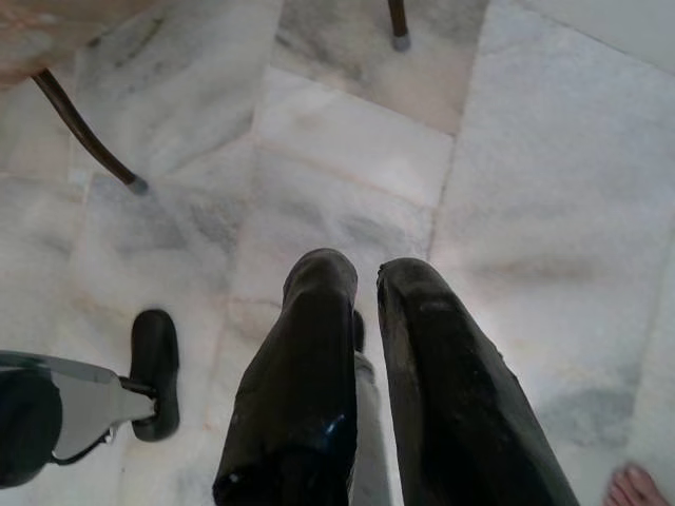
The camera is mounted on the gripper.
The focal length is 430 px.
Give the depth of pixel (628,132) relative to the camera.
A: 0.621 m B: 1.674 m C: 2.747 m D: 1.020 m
A: 0.621 m
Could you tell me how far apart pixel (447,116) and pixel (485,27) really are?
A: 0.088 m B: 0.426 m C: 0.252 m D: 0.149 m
D: 0.149 m
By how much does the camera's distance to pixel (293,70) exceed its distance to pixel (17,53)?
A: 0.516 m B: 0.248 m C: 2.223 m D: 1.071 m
B: 0.248 m
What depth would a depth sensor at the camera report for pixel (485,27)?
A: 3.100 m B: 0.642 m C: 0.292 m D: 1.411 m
B: 0.642 m
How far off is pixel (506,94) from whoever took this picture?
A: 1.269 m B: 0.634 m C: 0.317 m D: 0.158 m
B: 0.634 m
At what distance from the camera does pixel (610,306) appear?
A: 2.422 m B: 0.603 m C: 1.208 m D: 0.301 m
B: 0.603 m
